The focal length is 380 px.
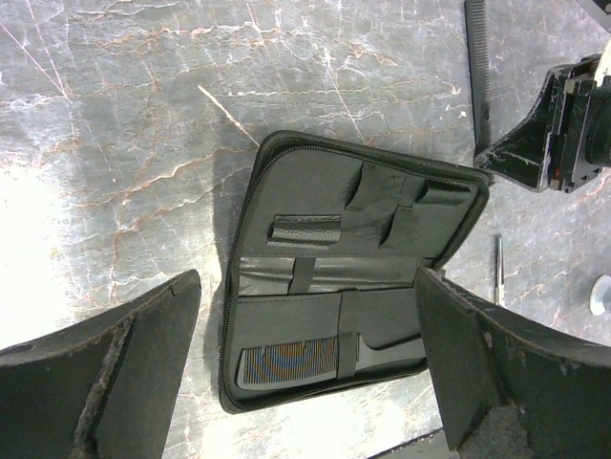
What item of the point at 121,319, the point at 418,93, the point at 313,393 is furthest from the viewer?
the point at 418,93

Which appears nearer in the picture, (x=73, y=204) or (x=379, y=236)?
(x=73, y=204)

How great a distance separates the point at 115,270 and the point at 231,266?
0.236ft

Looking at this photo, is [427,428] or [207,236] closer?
[207,236]

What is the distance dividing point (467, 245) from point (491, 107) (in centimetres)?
14.6

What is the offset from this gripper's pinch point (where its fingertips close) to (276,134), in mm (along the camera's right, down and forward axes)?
(-19, -76, 74)

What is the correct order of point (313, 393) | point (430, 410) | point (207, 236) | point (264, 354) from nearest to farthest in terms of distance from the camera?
point (207, 236)
point (264, 354)
point (313, 393)
point (430, 410)

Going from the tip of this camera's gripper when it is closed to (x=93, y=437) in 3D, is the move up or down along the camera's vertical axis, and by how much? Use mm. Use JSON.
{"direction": "down", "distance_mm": 24}

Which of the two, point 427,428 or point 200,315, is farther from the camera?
point 427,428

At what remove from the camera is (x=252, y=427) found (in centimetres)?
30.4

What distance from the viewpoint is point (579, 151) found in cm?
28.3

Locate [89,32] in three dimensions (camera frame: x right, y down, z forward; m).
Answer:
(-0.123, -0.110, 0.206)

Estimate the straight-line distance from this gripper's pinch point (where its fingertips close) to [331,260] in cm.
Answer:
15.3

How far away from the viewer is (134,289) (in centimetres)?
24.0

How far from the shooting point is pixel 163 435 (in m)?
0.113

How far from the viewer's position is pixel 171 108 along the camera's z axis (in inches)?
9.19

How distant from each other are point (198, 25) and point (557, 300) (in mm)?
560

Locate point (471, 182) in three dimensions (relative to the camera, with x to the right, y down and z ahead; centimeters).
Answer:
(13.4, -4.1, 31.2)

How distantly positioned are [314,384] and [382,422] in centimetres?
12.3

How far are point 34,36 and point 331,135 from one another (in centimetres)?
19.2

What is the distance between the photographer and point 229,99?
9.88 inches

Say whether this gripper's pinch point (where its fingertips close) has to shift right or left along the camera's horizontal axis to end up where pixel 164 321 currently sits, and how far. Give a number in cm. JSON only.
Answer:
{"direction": "left", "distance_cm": 4.2}

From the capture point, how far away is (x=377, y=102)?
31.2cm

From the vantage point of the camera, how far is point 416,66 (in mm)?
327

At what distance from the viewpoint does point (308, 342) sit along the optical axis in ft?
0.999

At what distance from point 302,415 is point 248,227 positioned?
186mm

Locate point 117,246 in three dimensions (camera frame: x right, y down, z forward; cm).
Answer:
(-12.0, 0.9, 23.1)
